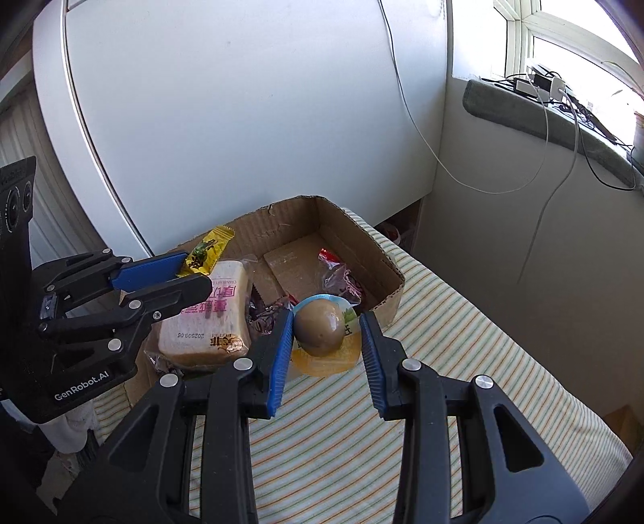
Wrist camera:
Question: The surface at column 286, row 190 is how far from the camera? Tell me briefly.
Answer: From the lens, the surface at column 286, row 190 is about 34.2 cm away.

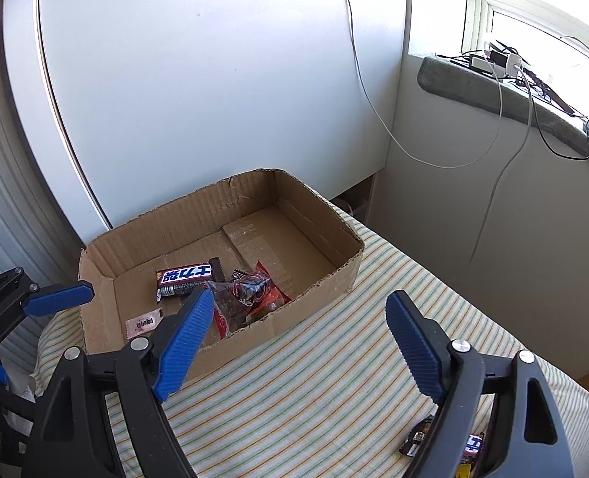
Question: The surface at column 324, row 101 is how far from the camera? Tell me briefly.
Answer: From the lens, the surface at column 324, row 101 is about 38.2 cm away.

